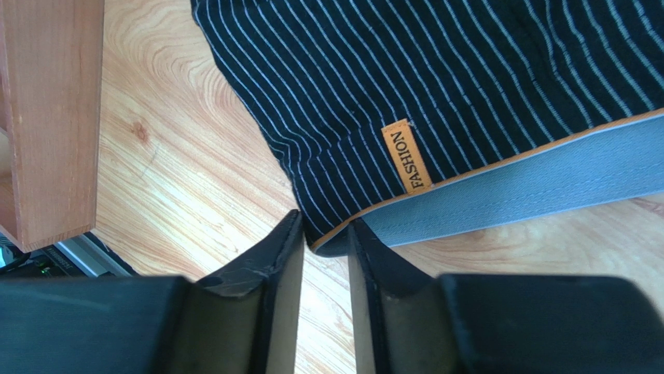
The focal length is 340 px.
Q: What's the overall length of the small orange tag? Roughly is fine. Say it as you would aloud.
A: Twenty-eight millimetres
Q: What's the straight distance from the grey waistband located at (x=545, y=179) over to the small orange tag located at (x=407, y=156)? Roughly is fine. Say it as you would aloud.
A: Forty-eight millimetres
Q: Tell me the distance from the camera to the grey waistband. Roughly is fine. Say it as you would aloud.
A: One hundred sixteen millimetres
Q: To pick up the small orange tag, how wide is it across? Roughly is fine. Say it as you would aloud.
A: Ten millimetres
